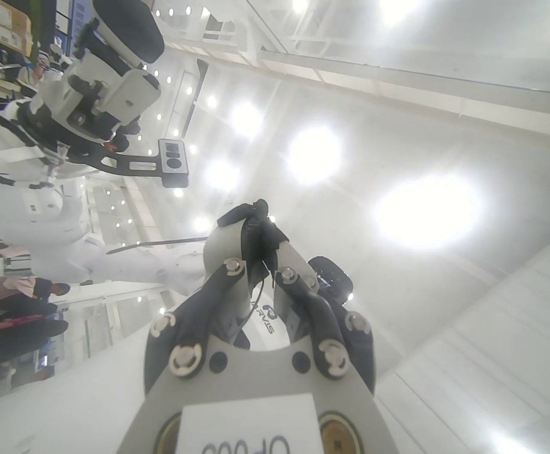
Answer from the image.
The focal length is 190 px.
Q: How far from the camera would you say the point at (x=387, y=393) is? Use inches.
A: 157.1 inches
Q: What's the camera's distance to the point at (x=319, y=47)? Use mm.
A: 4278 millimetres
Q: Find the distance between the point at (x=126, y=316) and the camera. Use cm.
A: 552.5 centimetres
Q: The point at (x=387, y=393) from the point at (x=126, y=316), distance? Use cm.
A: 677.8 centimetres
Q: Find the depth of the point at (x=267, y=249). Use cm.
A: 11.2 centimetres
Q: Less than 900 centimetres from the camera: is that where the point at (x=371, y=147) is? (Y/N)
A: Y
